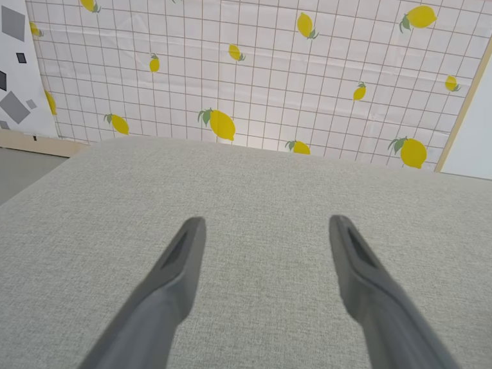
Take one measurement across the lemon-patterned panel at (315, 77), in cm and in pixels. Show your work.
True span ≈ 124.2 cm
Endpoints: (42, 77), (477, 77)
Span in the image = 477 - 42 = 435 px
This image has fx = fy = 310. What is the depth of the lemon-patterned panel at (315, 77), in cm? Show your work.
Distance = focal length * true span / span in the image = 310 * 124.2 / 435 = 88.5 cm
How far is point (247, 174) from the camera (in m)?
0.389
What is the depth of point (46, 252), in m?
0.261
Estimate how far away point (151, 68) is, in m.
0.894
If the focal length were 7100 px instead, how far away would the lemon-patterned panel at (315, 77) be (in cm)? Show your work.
Distance = focal length * true span / span in the image = 7100 * 124.2 / 435 = 2027.2 cm
